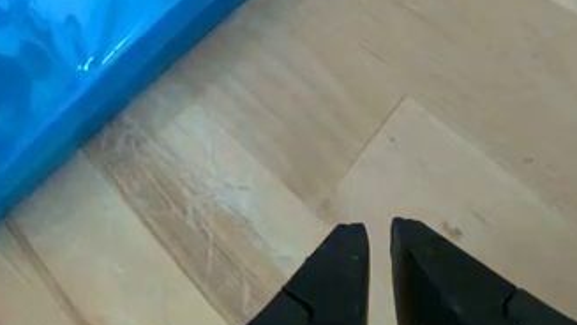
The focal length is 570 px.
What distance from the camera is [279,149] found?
192mm

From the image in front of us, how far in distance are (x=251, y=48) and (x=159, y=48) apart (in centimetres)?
3.2

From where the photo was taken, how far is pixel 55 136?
0.210 meters

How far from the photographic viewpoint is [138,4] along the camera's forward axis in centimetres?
19.6

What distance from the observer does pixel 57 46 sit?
20.9 cm

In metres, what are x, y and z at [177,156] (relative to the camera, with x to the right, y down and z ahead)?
(-0.040, -0.002, 0.210)

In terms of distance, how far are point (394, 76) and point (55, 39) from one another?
0.405 ft

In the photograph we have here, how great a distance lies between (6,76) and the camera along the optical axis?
0.218 meters

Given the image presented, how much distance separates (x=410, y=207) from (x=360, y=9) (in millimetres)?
68

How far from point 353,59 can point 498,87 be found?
47mm

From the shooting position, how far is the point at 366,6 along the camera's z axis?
7.37 inches

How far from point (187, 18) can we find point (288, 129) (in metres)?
0.052

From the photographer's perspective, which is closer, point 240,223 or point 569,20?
point 569,20

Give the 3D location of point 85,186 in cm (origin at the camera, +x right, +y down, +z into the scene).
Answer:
(-7.8, 0.9, 22.6)

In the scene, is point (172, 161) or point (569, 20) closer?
point (569, 20)

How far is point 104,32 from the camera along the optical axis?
0.657 ft

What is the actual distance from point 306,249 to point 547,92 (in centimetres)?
8.6

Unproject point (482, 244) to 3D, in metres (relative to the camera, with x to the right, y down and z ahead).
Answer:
(0.055, 0.023, 0.159)

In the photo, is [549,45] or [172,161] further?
[172,161]

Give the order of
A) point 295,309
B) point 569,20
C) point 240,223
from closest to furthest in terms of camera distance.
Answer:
point 295,309 → point 569,20 → point 240,223

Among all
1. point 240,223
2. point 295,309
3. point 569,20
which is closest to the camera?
point 295,309

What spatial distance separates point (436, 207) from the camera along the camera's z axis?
0.545ft

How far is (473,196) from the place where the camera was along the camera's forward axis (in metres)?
0.162
